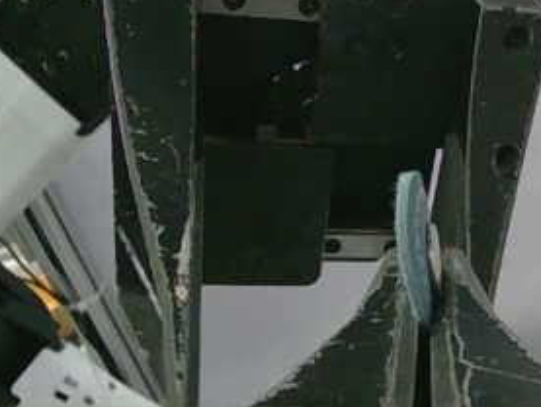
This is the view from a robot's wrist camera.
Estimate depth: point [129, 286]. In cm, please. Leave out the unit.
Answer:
25.2
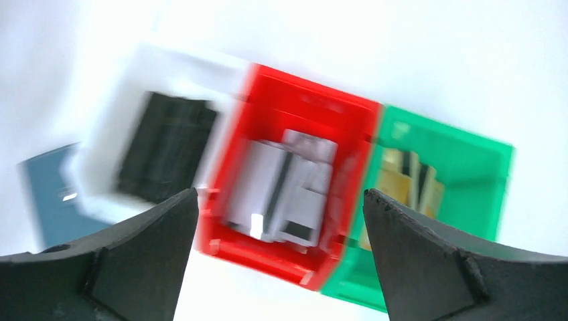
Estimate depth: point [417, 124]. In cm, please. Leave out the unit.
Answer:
25.5
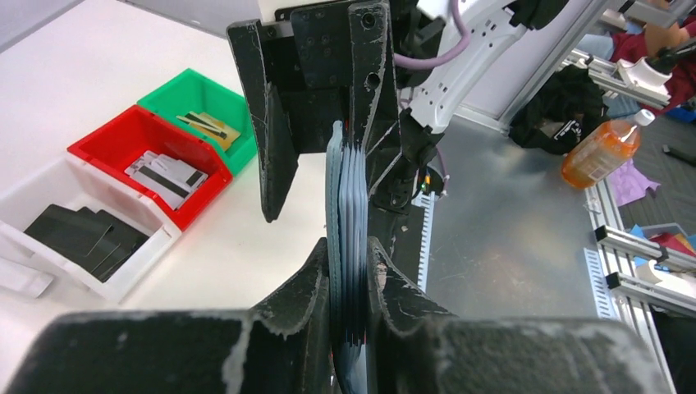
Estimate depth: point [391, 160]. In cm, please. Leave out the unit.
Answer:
25.0
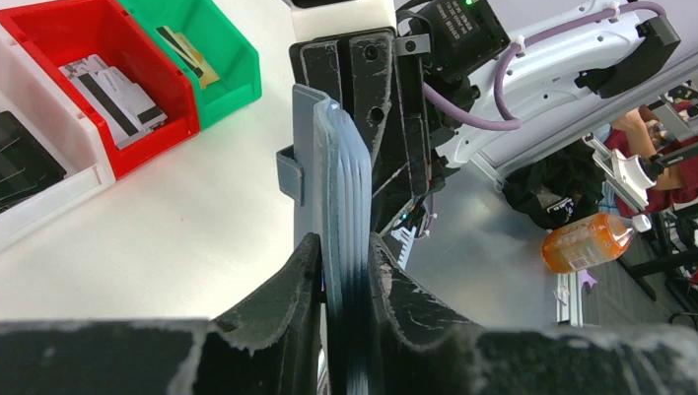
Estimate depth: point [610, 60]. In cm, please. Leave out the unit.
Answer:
40.9
